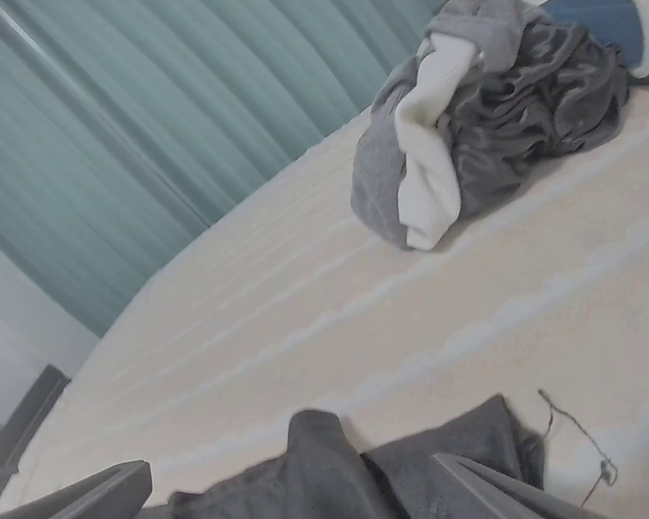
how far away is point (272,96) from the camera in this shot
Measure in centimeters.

136.5 cm from the camera.

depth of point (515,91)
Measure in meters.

Point (515,91) sits about 0.184 m away.

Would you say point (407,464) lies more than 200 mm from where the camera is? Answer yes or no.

No

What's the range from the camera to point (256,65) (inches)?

That's 51.4 in.

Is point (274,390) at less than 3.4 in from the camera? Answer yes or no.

No

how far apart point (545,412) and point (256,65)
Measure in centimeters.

I'd say 159.3 cm.

